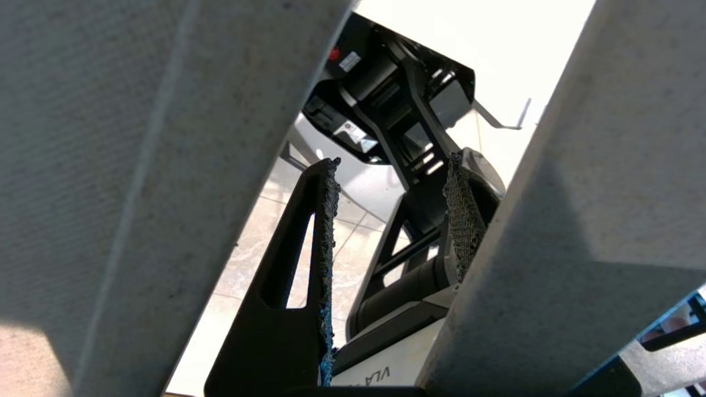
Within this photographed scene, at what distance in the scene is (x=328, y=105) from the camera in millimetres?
765

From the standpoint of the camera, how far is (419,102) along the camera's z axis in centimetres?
67.7

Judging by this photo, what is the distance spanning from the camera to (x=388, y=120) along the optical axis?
2.503ft

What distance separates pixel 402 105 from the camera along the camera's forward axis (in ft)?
2.382
